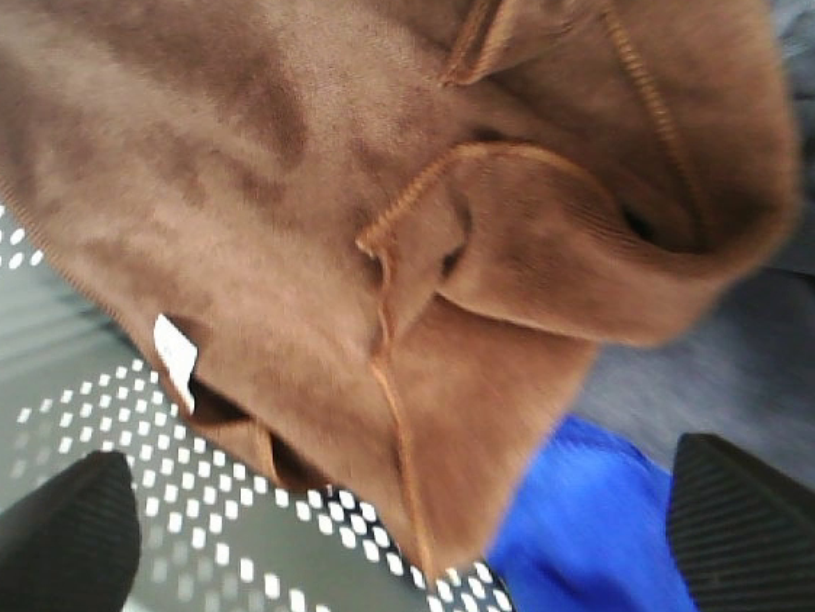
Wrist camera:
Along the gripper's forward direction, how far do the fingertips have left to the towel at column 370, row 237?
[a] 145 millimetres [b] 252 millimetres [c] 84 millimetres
c

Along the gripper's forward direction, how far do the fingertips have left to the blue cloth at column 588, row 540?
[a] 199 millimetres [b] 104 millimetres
b

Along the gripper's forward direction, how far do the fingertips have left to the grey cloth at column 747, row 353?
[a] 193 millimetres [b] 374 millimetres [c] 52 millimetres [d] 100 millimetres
d

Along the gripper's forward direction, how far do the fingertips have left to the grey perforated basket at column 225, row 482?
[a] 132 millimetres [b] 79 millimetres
a

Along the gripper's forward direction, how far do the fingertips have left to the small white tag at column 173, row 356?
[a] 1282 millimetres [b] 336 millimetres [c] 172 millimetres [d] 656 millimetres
c

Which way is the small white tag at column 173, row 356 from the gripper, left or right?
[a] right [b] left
b

